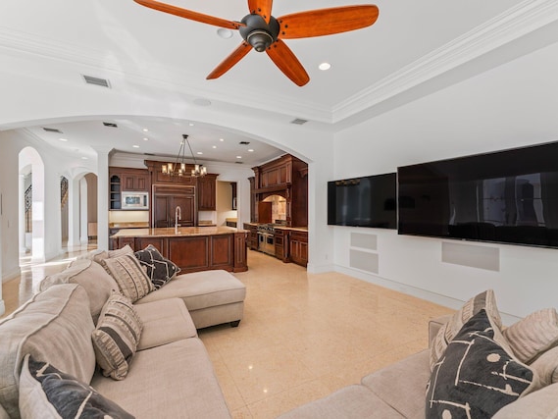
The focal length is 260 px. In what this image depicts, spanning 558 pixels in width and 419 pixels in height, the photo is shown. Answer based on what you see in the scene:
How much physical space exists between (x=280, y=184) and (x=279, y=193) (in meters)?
0.46

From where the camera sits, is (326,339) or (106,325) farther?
(326,339)

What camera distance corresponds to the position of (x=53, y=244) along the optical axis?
24.4 ft

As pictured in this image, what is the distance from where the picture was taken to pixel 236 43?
303 cm

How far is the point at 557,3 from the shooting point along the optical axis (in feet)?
7.53

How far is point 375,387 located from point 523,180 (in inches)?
108

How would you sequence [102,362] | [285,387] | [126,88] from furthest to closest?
[126,88]
[285,387]
[102,362]

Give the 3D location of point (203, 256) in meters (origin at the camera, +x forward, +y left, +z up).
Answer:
(5.57, 1.59, -0.99)

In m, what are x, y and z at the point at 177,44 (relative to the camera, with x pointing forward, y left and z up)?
(3.04, 1.16, 1.90)

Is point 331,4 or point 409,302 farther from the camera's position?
point 409,302

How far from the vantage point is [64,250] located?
852 cm

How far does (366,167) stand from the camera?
4941 millimetres

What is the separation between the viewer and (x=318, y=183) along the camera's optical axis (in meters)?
5.61

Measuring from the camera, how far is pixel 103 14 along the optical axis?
102 inches

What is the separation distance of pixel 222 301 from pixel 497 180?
333 cm

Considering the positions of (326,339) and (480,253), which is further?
(480,253)

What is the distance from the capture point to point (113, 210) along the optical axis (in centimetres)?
847

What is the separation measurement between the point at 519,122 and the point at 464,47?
104 cm

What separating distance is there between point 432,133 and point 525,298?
7.69 feet

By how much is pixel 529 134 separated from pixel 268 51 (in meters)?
2.97

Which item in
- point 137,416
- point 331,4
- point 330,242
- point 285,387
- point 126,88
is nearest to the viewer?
point 137,416

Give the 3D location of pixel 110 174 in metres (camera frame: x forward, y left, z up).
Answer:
(8.26, 5.27, 1.10)

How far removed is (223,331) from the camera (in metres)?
3.00
